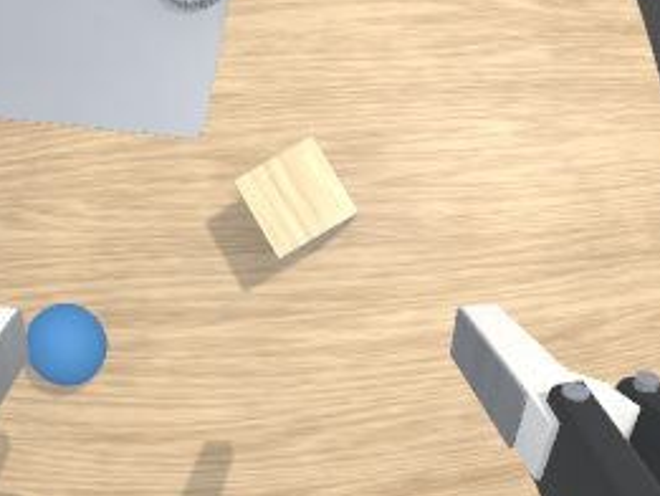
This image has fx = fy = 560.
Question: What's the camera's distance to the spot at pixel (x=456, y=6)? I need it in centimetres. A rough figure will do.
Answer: 29 cm

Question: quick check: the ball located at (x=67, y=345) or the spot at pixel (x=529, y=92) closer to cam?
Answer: the ball located at (x=67, y=345)

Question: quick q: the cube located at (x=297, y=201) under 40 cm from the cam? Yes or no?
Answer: yes

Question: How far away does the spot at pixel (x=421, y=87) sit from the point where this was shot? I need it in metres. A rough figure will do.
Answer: 0.29 m

